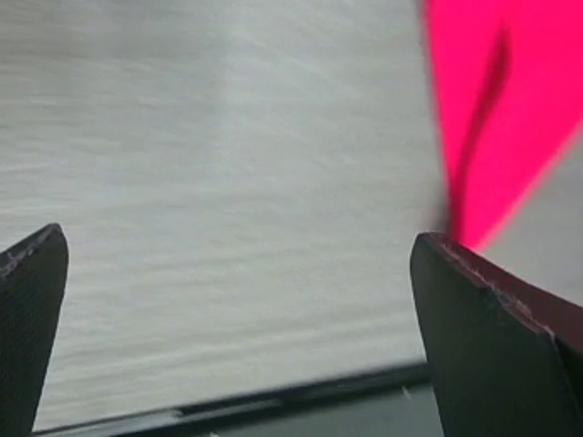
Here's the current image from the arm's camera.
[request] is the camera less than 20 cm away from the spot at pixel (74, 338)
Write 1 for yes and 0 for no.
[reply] 0
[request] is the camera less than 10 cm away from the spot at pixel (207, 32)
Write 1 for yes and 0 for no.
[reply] 0
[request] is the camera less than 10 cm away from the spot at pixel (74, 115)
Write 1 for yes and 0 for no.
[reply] 0
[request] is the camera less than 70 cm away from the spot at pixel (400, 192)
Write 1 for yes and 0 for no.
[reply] 1
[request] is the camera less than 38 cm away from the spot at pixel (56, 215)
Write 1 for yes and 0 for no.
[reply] 1
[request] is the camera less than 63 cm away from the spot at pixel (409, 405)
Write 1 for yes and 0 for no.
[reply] 1
